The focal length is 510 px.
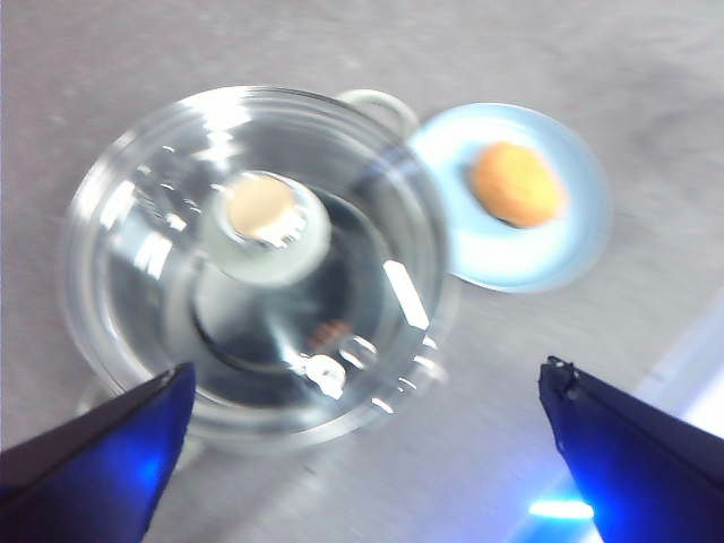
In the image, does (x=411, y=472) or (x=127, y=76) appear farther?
(x=127, y=76)

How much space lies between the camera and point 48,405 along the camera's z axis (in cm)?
41.9

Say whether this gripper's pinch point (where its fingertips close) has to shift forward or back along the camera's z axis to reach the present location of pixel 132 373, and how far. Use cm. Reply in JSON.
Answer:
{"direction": "forward", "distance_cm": 16.7}

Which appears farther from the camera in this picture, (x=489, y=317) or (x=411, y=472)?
(x=489, y=317)

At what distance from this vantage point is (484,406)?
446mm

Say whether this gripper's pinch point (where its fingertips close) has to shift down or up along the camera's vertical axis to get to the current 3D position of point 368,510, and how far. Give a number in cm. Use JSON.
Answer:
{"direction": "down", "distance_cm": 16.4}

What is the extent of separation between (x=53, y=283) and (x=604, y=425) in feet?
1.579

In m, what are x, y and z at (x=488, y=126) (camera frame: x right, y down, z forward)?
(0.122, -0.152, 0.535)

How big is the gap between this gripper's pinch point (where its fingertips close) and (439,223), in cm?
23.0

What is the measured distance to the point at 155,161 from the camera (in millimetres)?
349

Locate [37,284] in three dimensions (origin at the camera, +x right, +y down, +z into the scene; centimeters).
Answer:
(-28.9, 1.1, 44.8)

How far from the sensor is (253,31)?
54.8 cm

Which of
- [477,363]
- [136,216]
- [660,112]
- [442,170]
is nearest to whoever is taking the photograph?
[136,216]

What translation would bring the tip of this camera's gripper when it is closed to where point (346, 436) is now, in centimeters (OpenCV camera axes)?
(-2.0, 11.0, 29.6)

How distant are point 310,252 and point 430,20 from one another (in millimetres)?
402

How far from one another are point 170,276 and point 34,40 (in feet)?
1.061

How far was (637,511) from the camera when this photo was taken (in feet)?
0.172

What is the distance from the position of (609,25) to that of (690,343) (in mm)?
373

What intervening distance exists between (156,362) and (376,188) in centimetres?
19.3

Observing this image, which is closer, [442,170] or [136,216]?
[136,216]

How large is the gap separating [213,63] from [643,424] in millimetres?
548

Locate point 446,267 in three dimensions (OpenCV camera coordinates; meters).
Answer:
(0.050, -0.003, 0.340)

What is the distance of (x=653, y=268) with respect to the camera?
506 millimetres

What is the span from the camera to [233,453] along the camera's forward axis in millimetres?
85

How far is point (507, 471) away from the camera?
80 mm

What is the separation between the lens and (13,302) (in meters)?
0.442

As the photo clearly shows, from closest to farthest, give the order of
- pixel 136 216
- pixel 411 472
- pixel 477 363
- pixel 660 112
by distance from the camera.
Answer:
pixel 136 216 < pixel 411 472 < pixel 477 363 < pixel 660 112
